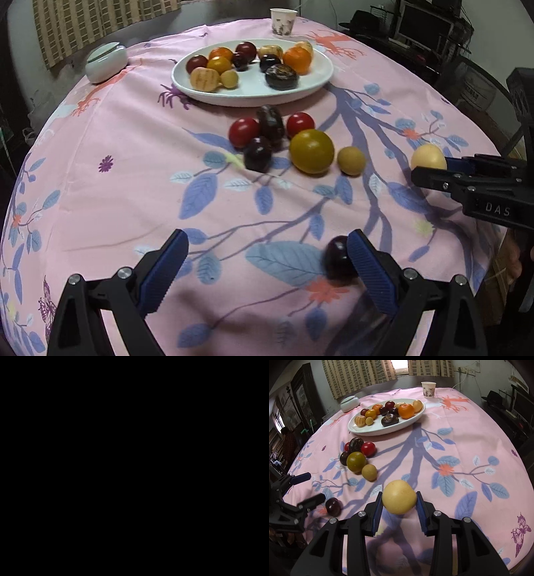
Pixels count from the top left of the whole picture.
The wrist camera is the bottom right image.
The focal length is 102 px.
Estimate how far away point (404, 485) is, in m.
0.105
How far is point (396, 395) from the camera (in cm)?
49.8
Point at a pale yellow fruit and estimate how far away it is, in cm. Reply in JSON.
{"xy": [399, 497], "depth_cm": 9.6}
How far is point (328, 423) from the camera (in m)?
0.481
